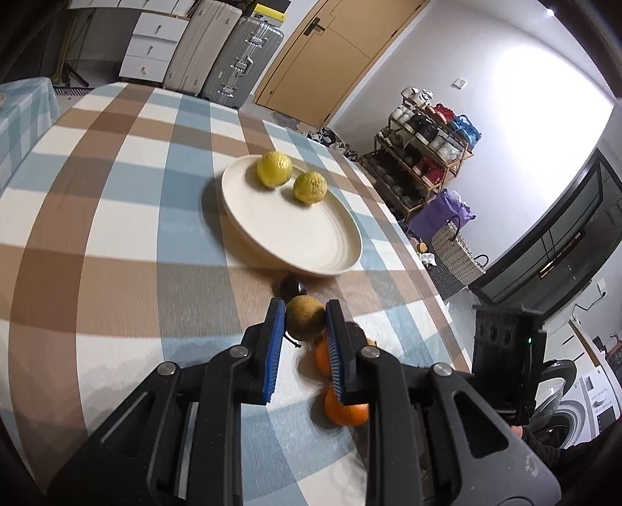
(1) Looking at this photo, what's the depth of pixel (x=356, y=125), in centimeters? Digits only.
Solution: 288
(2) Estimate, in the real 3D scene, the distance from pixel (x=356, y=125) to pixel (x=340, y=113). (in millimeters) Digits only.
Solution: 418
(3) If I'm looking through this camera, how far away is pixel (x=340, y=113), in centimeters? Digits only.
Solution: 310
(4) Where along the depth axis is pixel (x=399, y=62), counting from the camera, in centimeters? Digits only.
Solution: 231
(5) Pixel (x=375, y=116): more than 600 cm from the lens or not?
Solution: no
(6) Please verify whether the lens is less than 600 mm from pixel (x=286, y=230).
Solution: yes
